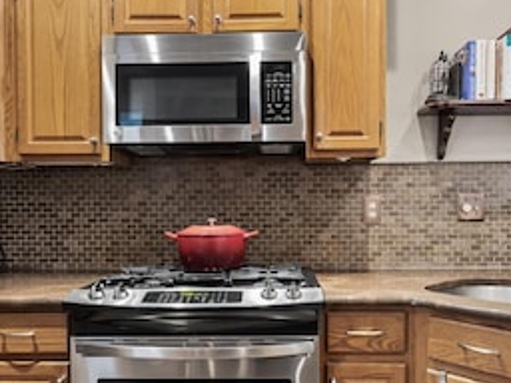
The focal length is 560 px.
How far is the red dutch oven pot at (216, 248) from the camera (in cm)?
212.1
